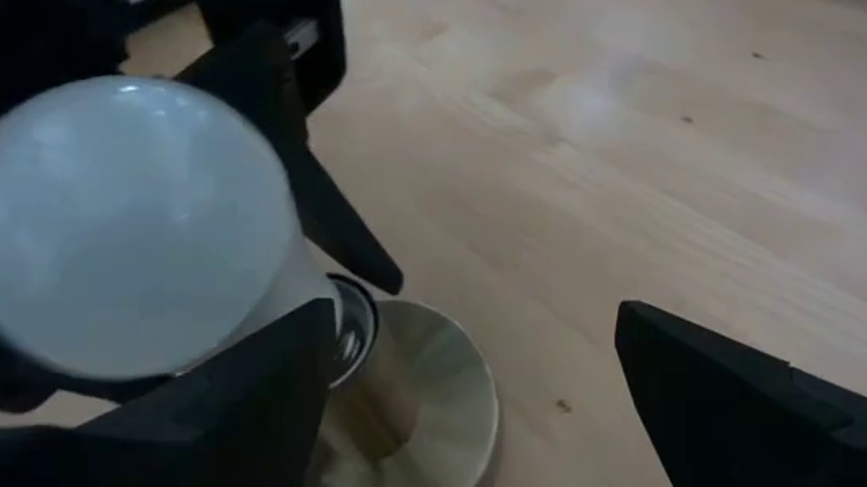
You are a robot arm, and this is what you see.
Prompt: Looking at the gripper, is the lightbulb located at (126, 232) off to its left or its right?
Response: Left for the lightbulb located at (126, 232).

